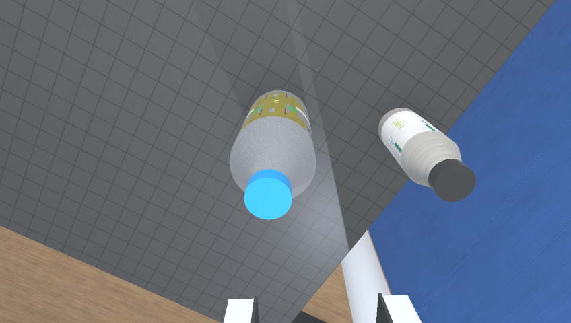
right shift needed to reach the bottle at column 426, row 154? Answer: Yes
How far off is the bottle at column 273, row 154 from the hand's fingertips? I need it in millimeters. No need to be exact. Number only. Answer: 124
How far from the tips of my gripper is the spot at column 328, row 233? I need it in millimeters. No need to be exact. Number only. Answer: 318
